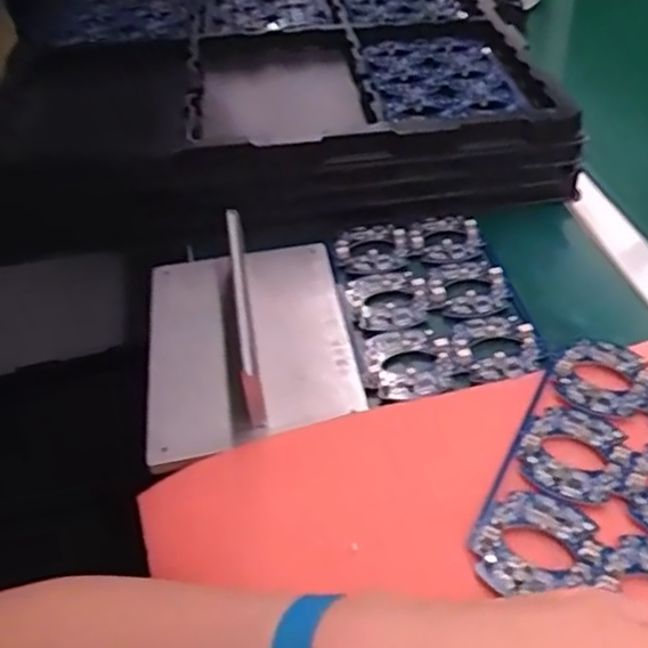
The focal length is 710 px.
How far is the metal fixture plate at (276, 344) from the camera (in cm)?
50.7
